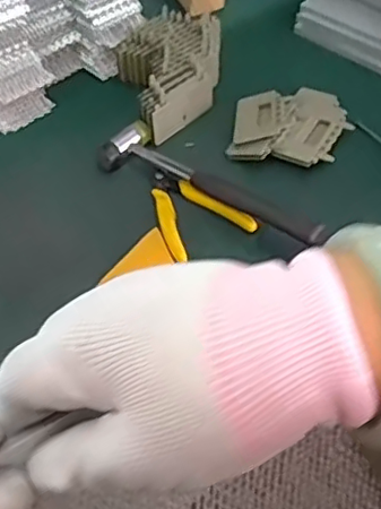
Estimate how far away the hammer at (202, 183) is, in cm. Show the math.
Edge pixels: (102, 146), (326, 230)
True size parallel to the image plane ≈ 21.4 cm
Size in the image = √((326 − 102)² + (230 − 146)²) = 239 px
Focal length ≈ 670 px
Depth = focal length × true size ÷ size in the image = 670 × 21.4 ÷ 239 = 60.0 cm
